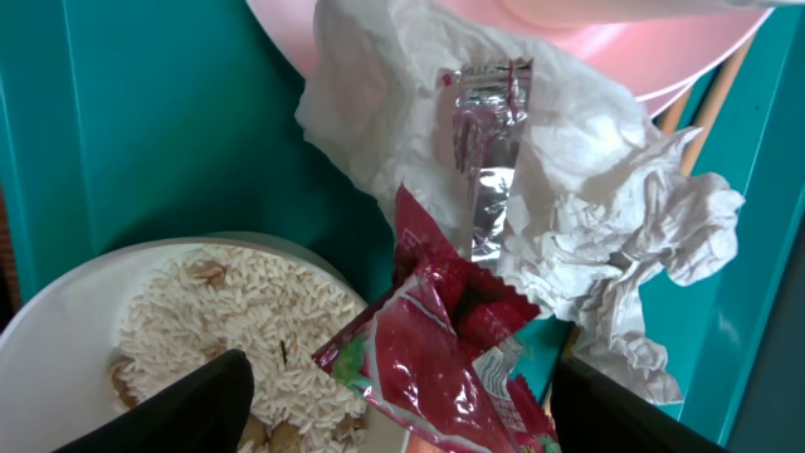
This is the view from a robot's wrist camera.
**For the fingers to point straight at the red wrapper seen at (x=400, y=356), how much horizontal and vertical travel is needed?**
right: 0.000 metres, up: 0.003 metres

**How much should the claw move across and up or down to aim at the white tissue wad?
A: left: 0.056 metres, up: 0.027 metres B: left: 0.056 metres, down: 0.027 metres C: right: 0.056 metres, up: 0.027 metres D: right: 0.056 metres, down: 0.027 metres**
C: right: 0.056 metres, up: 0.027 metres

**What forward distance along the approach axis separates the fingertips from the white tissue wad?
A: 0.016 metres B: 0.027 metres**
B: 0.027 metres

